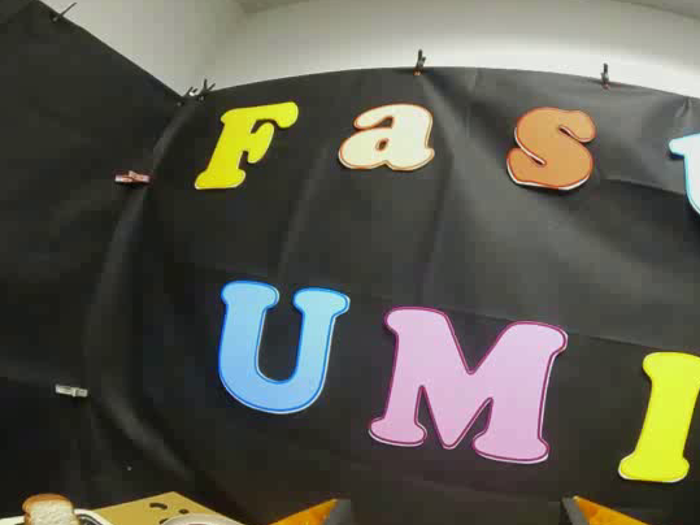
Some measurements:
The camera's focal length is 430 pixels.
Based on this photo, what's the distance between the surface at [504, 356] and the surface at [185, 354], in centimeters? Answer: 77.6 cm
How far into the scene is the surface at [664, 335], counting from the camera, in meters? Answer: 0.627 m
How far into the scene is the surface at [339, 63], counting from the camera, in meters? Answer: 1.314 m
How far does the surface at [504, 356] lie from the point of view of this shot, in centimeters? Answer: 72.4 cm
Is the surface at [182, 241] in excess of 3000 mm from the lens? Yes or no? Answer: No
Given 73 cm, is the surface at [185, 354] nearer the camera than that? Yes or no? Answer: No
